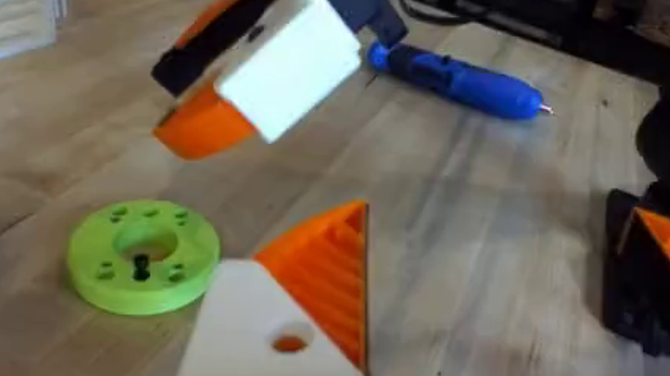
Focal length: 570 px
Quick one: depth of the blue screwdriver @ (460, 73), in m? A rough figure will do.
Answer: 0.68 m.
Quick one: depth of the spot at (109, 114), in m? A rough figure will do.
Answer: 0.53 m.
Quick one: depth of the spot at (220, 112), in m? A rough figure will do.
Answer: 0.28 m.
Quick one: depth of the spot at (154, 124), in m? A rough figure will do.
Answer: 0.53 m.
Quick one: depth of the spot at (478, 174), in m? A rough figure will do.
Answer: 0.57 m.
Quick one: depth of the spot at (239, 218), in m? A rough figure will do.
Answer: 0.45 m.
